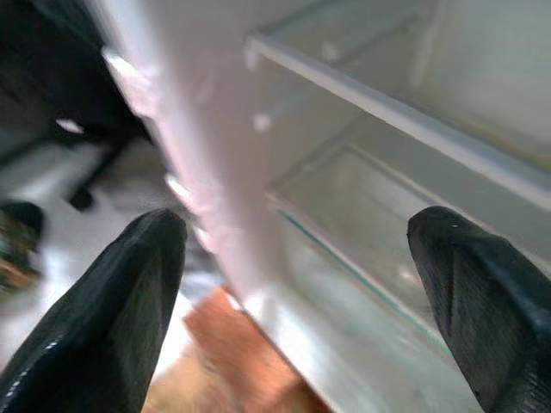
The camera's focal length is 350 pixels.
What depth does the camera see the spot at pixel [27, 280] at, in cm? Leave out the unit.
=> 86.0
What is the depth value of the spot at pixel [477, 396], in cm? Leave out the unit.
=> 7.2
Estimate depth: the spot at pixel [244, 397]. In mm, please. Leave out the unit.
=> 519
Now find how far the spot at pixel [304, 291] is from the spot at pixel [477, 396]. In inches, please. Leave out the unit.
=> 17.4
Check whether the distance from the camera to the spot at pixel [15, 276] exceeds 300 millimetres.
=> yes
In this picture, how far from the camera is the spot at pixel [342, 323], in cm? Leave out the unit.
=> 46.9
